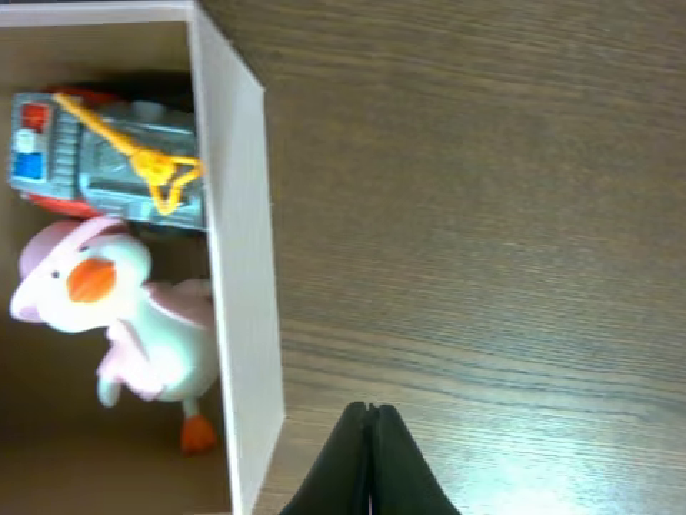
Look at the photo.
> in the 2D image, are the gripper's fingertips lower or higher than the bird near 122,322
Lower.
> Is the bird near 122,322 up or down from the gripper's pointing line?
Down.
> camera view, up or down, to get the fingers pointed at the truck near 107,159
Up.
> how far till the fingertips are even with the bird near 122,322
10.7 centimeters.
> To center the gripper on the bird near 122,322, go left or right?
Left.
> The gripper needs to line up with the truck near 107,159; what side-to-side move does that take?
10.6 centimeters left.
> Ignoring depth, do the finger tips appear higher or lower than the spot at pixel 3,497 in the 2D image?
Higher.
